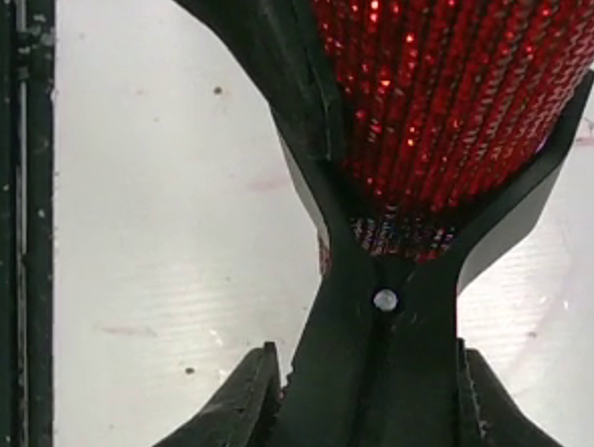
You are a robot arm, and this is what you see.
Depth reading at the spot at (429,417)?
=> 12.0 cm
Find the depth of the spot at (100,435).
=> 44.1 cm
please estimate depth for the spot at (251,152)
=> 48.0 cm
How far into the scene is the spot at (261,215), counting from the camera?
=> 46.5 cm
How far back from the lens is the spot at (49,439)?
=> 44.7 cm
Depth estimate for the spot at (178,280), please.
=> 46.2 cm
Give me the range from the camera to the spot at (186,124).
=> 49.4 cm
